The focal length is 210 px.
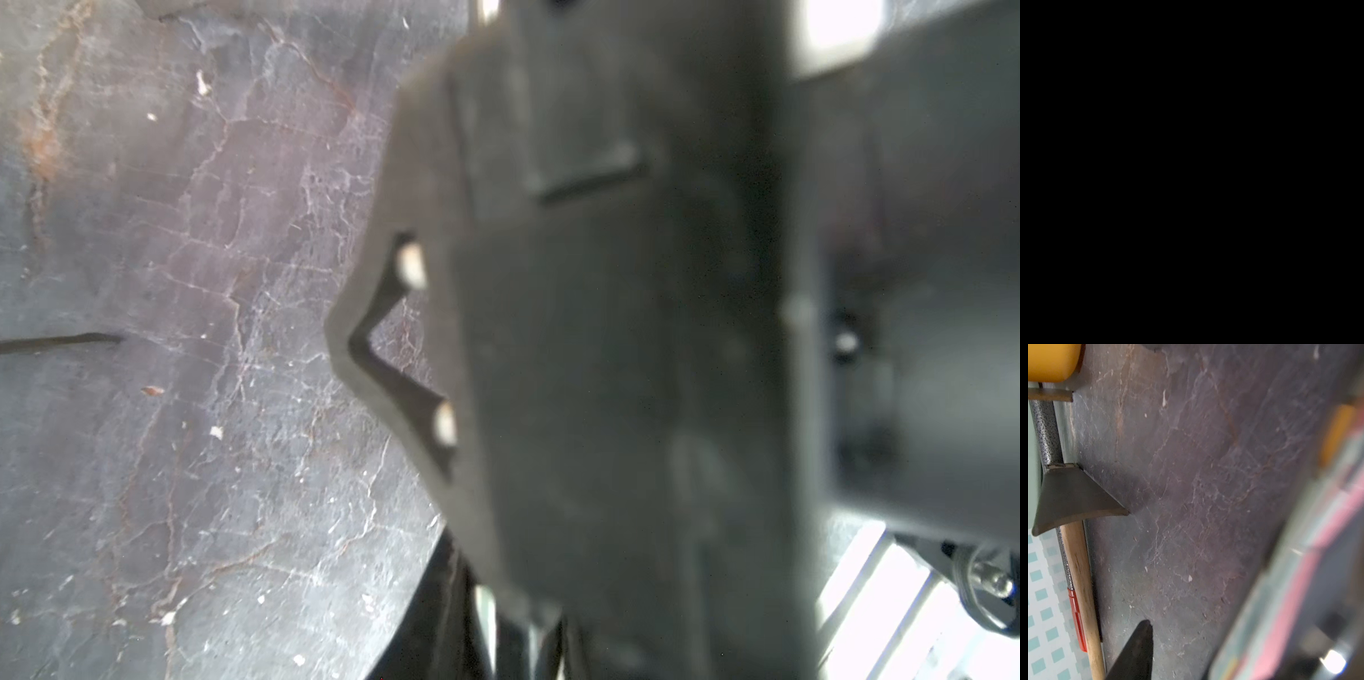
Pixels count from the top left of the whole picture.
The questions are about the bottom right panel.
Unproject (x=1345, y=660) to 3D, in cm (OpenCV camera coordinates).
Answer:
(4.8, 4.5, 7.1)

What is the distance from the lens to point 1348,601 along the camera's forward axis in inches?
2.65

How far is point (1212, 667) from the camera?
0.423ft

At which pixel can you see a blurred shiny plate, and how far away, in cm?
(1318, 543), 7.1 cm

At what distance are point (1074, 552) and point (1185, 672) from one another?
179 mm

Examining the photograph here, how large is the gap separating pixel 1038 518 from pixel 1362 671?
18.1 centimetres

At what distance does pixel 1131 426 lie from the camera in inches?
5.56

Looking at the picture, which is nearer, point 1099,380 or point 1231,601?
point 1231,601

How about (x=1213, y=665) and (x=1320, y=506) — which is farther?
(x=1213, y=665)

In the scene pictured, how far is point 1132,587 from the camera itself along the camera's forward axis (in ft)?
0.637

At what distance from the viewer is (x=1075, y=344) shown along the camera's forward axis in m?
0.157

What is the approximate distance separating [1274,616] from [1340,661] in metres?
0.023

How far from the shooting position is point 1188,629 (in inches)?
5.53

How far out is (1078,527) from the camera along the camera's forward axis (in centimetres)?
24.3

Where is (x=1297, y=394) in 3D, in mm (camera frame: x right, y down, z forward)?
(31, -34, 68)

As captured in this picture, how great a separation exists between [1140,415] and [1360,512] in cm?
12.0

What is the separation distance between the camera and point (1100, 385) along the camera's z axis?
16.1 cm

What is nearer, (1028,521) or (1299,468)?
(1299,468)
